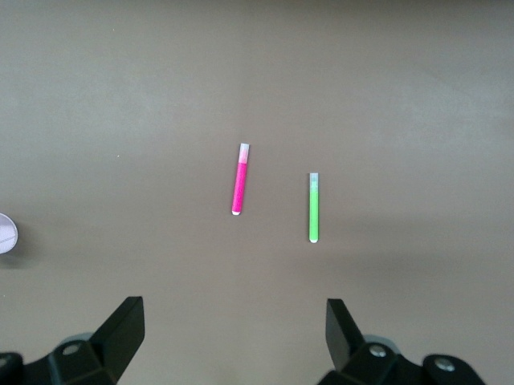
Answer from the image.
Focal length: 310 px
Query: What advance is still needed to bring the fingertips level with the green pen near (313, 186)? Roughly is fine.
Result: About 42 cm along the axis.
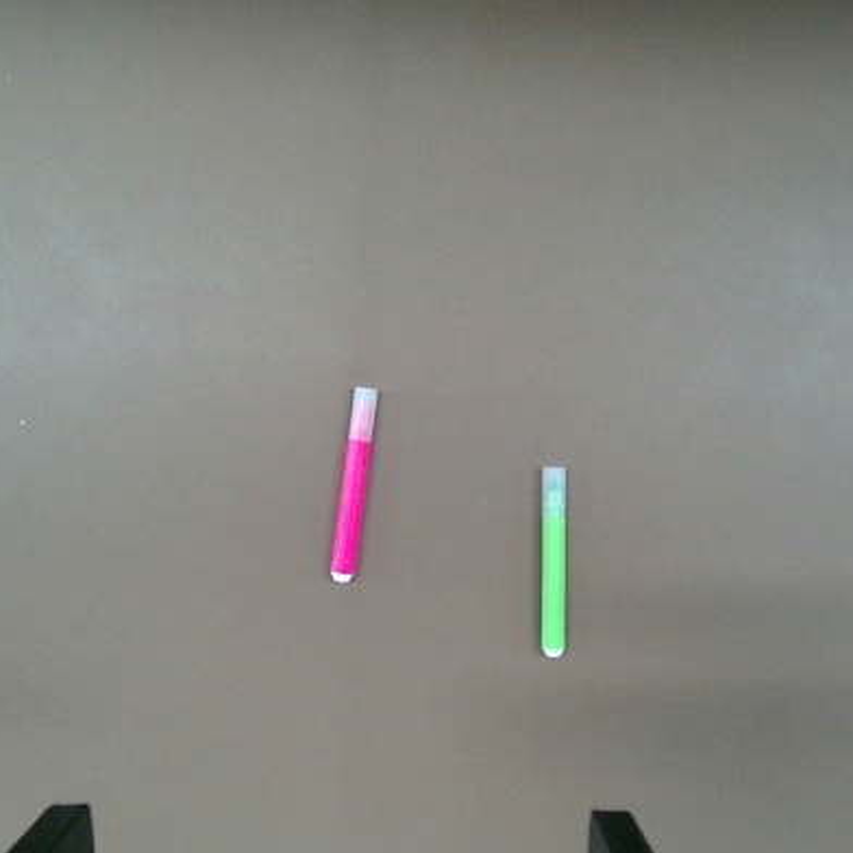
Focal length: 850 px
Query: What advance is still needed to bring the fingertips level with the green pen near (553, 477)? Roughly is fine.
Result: About 42 cm along the axis.
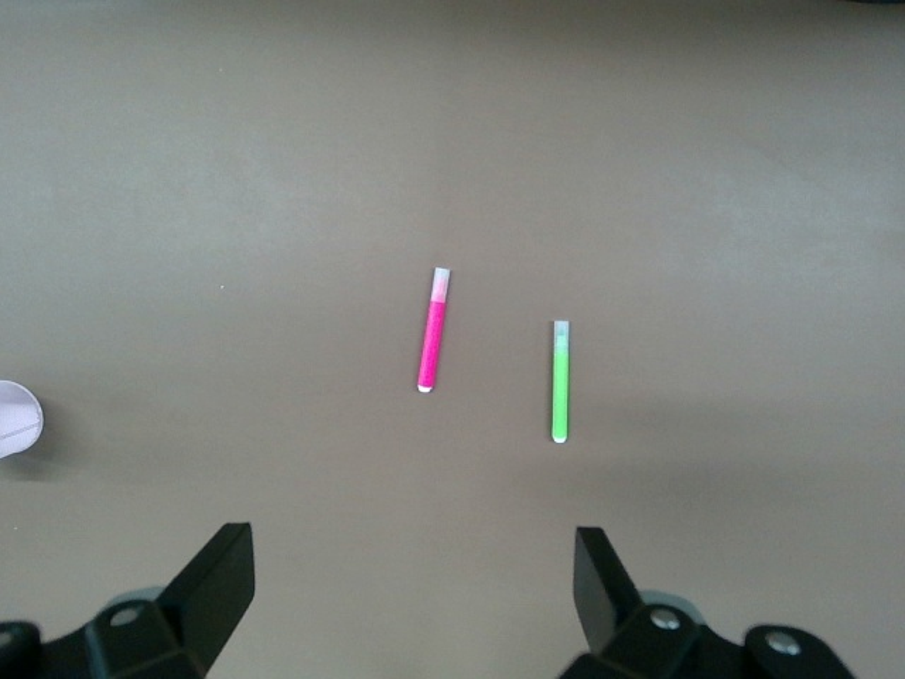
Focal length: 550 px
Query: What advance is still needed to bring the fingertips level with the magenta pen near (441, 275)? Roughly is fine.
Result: About 43 cm along the axis.
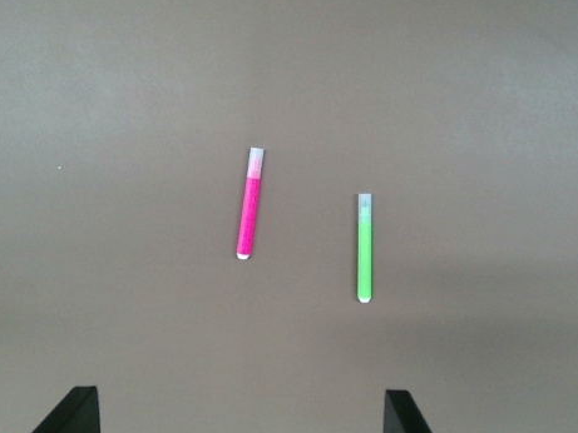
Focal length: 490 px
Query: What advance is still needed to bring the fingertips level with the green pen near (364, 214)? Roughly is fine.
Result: About 42 cm along the axis.
